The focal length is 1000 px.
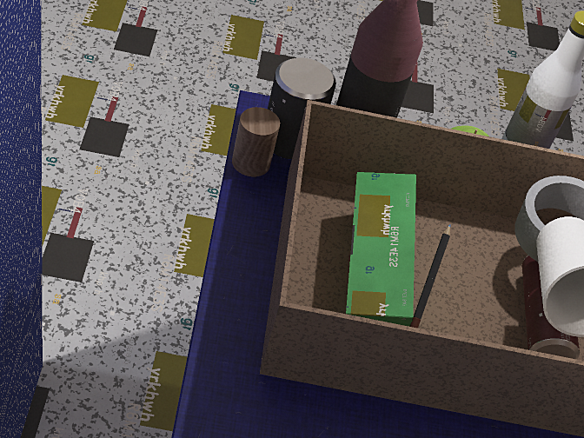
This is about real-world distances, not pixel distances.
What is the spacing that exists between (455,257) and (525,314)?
0.103 metres

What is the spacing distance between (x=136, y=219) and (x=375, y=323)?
128.6cm

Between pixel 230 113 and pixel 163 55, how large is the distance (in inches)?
10.14

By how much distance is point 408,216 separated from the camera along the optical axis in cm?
111.0

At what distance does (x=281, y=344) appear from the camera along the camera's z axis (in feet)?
3.272

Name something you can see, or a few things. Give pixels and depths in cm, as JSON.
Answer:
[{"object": "can", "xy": [295, 97], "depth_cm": 117.8}, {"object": "cup", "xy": [581, 289], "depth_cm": 107.2}, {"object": "cylinder", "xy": [255, 141], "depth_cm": 118.1}]

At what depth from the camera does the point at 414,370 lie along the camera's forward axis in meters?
1.007

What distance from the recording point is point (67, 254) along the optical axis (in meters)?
2.073

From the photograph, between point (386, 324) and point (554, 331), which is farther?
point (554, 331)

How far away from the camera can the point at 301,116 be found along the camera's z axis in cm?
119.6

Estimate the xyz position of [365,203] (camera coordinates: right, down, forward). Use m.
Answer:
(0.082, -0.017, 1.126)

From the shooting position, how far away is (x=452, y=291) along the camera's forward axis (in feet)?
3.800

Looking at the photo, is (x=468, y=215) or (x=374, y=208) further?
(x=468, y=215)

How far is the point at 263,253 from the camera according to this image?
1148 millimetres

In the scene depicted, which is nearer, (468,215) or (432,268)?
(432,268)

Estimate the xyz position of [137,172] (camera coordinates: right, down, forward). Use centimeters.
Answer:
(-34.9, -10.5, 226.2)

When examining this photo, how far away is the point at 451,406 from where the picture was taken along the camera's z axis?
104.6 cm

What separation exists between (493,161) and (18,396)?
0.929 meters
